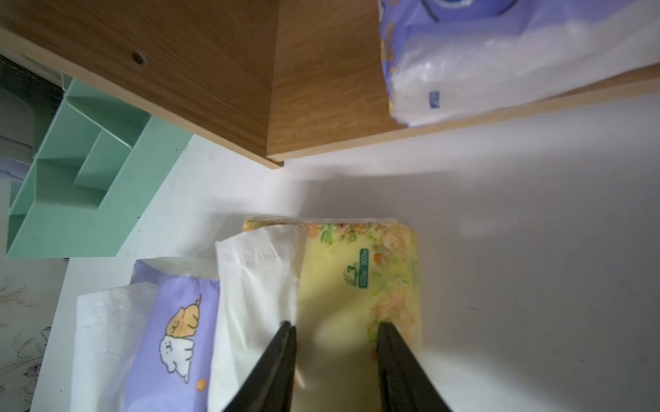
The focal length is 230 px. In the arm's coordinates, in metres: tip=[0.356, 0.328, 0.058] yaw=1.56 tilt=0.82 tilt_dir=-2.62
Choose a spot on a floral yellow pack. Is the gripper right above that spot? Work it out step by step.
Floral yellow pack: pixel (358, 290)
Going straight down, the gripper lands at: (332, 336)
Gap right in the picture ≈ 0.013 m
Gap up in the picture ≈ 0.017 m
Picture right, in the arm's axes = (cos(yaw), sin(yaw)) = (cos(1.56), sin(1.56)) = (0.011, 1.000)
Picture up, in the arm's axes = (-sin(yaw), cos(yaw)) = (-1.000, 0.011)
Move = gap right · picture right + gap up · picture up = 0.013 · (0.011, 1.000) + 0.017 · (-1.000, 0.011) = (-0.017, 0.013) m
Target = tip + move = (0.356, 0.328) + (-0.017, 0.013) = (0.339, 0.341) m
Distance to move = √((-0.017)² + 0.013²) = 0.021 m
Lined up (within 0.02 m)? 0.021 ≥ 0.02, so no
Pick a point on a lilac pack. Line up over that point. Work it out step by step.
Lilac pack: pixel (170, 369)
Going straight down, the gripper lands at: (332, 336)
Gap right in the picture ≈ -0.090 m
Gap up in the picture ≈ -0.025 m
Picture right, in the arm's axes = (cos(yaw), sin(yaw)) = (cos(1.56), sin(1.56)) = (0.011, 1.000)
Picture up, in the arm's axes = (-sin(yaw), cos(yaw)) = (-1.000, 0.011)
Move = gap right · picture right + gap up · picture up = -0.090 · (0.011, 1.000) + (-0.025) · (-1.000, 0.011) = (0.024, -0.090) m
Target = tip + move = (0.356, 0.328) + (0.024, -0.090) = (0.380, 0.238) m
Distance to move = √(0.024² + (-0.090)²) = 0.093 m
Lined up before moving (within 0.02 m)? 0.093 ≥ 0.02, so no
